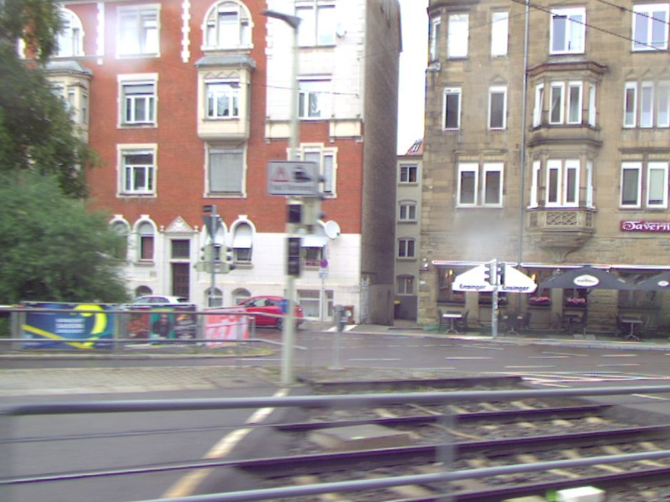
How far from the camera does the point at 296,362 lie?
11832mm

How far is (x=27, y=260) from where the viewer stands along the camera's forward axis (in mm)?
17003

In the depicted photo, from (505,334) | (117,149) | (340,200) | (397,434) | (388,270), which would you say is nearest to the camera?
(397,434)

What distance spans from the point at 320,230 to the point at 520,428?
94.3 ft

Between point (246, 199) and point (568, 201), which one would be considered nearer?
point (568, 201)

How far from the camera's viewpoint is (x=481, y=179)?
35674 millimetres

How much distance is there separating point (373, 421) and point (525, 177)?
94.8ft

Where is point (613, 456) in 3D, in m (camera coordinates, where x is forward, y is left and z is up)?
(7.65, -2.91, -2.05)

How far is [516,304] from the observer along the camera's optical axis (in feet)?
115

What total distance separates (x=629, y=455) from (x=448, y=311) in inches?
1012

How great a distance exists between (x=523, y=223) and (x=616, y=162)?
483 cm

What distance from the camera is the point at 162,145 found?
39.1 metres

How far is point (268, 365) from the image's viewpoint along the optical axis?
39.3 feet

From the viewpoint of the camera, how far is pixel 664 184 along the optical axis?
33589 millimetres

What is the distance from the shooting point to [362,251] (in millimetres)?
38403

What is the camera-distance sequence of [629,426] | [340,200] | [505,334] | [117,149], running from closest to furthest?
[629,426] → [505,334] → [340,200] → [117,149]

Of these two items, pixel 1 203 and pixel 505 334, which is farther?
pixel 505 334

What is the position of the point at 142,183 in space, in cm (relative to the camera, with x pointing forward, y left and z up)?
(3957, 1010, 339)

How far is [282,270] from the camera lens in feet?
123

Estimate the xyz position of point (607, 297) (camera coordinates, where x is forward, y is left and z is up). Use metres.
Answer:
(34.04, -12.45, -2.05)

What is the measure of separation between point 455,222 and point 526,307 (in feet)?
16.6

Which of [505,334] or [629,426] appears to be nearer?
[629,426]

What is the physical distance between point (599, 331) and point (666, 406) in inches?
889
